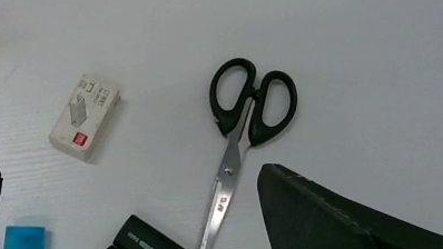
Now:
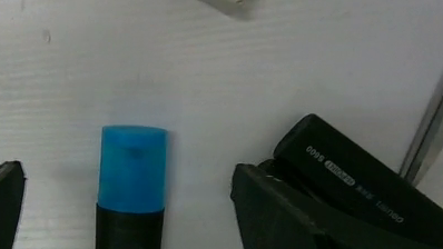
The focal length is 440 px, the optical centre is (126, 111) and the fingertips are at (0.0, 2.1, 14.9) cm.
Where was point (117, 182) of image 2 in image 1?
out of view
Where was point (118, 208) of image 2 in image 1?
out of view
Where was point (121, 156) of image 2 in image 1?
[16, 242]
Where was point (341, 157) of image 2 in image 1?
[150, 239]
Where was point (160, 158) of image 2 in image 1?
[41, 242]
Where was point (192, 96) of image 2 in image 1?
[62, 208]
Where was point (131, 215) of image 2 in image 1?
out of view
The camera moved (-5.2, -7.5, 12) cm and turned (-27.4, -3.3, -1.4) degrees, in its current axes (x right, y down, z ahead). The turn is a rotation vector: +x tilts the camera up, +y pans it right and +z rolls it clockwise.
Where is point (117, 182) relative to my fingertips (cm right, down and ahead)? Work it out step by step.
Same point in image 1: out of view, so can't triangulate
Estimated depth ≈ 17.2 cm
Right of the camera = (x - centre x) · depth / focal length = (117 - 126) · 17.2 / 440 = -0.4 cm
Down from the camera = (y - centre y) · depth / focal length = (182 - 111) · 17.2 / 440 = 2.8 cm
From the fingertips = (right, down, depth) - fingertips = (-0.4, 2.8, 17.2) - (0.0, 2.1, 14.9) = (-0.4, 0.7, 2.3) cm
Would closing now pinch that exact spot? no
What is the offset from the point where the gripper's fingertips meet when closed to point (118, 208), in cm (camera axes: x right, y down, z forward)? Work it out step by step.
Same point in image 1: out of view, so can't triangulate
Estimated depth ≈ 17.2 cm
Right of the camera = (x - centre x) · depth / focal length = (118 - 126) · 17.2 / 440 = -0.3 cm
Down from the camera = (y - centre y) · depth / focal length = (208 - 111) · 17.2 / 440 = 3.8 cm
From the fingertips = (right, down, depth) - fingertips = (-0.3, 3.8, 17.2) - (0.0, 2.1, 14.9) = (-0.3, 1.7, 2.3) cm
Would closing now pinch that exact spot? no
